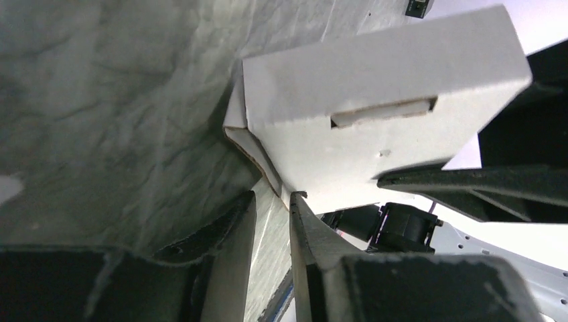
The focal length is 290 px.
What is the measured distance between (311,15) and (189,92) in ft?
0.274

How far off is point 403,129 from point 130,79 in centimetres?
8.0

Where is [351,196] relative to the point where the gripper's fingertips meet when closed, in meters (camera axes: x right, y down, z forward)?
(0.047, 0.003, 0.025)

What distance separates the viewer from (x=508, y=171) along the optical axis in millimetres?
118

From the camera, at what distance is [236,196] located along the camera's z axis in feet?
0.453

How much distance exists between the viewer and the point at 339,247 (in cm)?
7.8

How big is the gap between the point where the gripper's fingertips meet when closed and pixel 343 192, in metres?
0.042

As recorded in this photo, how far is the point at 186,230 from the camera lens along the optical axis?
110 mm

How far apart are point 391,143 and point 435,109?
0.074ft

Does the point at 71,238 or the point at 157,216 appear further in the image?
the point at 157,216

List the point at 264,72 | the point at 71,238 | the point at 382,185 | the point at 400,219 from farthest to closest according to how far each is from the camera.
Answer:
the point at 400,219, the point at 382,185, the point at 264,72, the point at 71,238

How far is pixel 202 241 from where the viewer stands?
0.083 meters

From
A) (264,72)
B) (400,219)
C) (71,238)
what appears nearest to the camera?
(71,238)

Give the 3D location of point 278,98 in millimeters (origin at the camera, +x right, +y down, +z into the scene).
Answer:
(-1, -19, 87)

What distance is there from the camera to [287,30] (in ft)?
0.400

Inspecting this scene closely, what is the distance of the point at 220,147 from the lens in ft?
0.359

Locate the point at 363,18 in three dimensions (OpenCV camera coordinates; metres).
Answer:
(0.061, -0.110, 0.220)

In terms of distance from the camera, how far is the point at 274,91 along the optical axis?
8.8 centimetres

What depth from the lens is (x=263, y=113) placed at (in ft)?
0.285

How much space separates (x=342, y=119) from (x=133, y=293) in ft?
0.227

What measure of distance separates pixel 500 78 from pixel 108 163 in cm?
10.3

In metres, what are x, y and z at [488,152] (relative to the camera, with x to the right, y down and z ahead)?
(0.122, -0.006, 0.170)

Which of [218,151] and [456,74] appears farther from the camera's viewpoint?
[218,151]

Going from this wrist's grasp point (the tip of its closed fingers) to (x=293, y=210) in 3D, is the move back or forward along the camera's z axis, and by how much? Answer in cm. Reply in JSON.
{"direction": "back", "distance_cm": 3.4}

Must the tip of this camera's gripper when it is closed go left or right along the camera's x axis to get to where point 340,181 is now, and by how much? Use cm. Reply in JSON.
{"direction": "right", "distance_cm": 3.4}

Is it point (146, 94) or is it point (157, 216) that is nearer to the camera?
point (146, 94)
